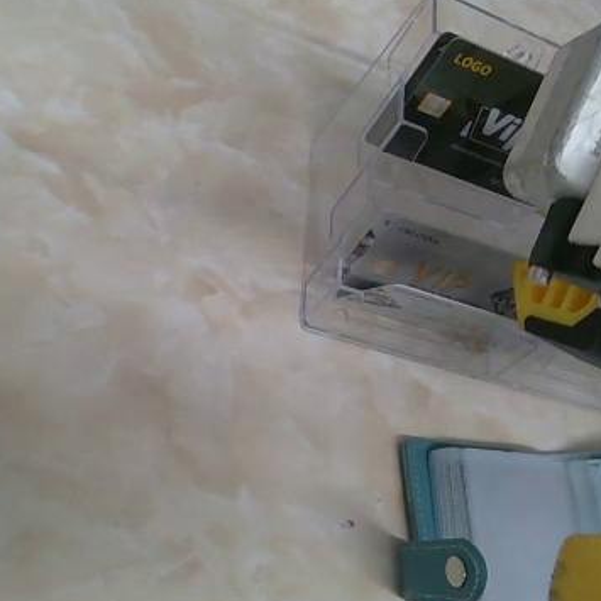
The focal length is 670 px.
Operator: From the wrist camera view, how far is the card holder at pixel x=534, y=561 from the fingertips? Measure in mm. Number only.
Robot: 224
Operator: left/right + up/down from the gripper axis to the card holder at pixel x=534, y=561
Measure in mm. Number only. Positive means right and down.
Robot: [127, 133]
